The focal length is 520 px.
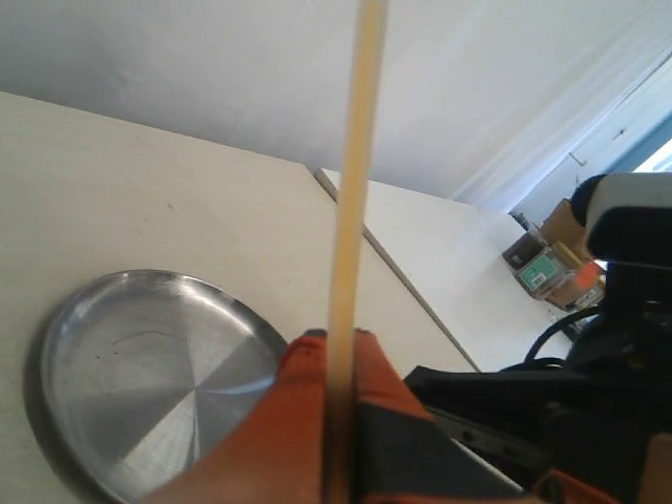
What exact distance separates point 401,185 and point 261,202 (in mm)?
729

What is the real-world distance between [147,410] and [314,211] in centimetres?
55.8

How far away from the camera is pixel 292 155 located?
1132 mm

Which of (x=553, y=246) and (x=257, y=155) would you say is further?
(x=553, y=246)

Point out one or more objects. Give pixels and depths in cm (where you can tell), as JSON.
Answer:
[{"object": "plate", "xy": [126, 348], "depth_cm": 43.9}, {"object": "stick", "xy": [352, 188]}]

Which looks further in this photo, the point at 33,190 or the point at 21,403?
the point at 33,190

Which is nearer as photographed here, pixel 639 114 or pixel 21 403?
pixel 21 403

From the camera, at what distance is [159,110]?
864 mm

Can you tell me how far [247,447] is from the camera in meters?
0.071

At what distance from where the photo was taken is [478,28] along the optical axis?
45.49 inches

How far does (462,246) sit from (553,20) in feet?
1.971

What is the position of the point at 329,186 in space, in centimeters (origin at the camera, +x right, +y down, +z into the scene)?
(-1.2, -8.5, 104.3)

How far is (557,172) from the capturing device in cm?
209.9

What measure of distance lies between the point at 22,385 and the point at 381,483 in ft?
1.243

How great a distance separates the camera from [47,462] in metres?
0.334

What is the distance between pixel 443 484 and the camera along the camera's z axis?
0.063 meters

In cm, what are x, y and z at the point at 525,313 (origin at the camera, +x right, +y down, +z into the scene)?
(45.3, 20.2, 123.8)

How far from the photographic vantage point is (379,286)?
865mm
